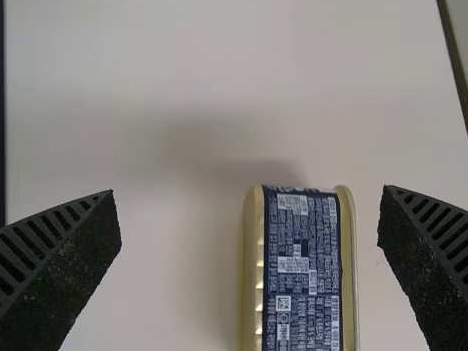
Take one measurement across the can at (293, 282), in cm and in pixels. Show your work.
Real size ≈ 5.8 cm
Opposite edges: (240, 282), (356, 283)
Size in pixels = √((356 − 240)² + (283 − 282)²) = 116 px
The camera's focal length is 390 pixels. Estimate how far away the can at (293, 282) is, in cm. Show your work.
Depth = focal length × real size / size in pixels = 390 × 5.8 / 116 = 19.5 cm
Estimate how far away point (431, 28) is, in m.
0.313
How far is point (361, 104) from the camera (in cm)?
27.9
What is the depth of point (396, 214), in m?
0.111
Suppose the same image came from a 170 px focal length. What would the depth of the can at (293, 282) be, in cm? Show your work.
Depth = focal length × real size / size in pixels = 170 × 5.8 / 116 = 8.5 cm
